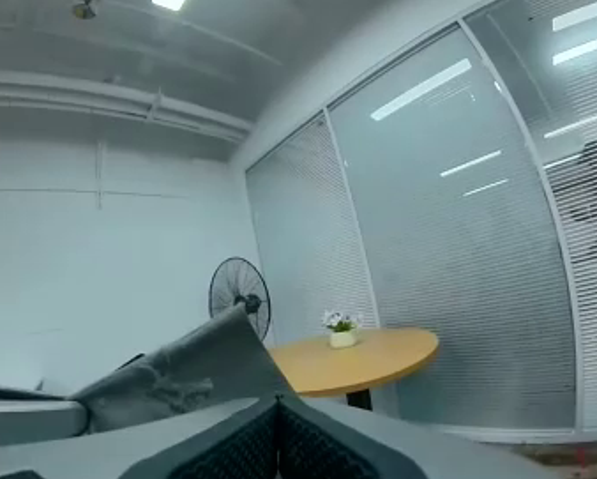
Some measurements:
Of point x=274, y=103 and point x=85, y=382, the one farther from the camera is point x=274, y=103.
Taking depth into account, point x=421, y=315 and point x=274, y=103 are 2.18 metres apart.
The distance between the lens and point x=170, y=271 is 2.11 metres.
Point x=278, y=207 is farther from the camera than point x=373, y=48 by 0.66 metres.
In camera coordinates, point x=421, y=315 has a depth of 1.47 metres.
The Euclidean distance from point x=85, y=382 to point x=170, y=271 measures 1.12 metres.
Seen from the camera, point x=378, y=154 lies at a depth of 1.69 metres.
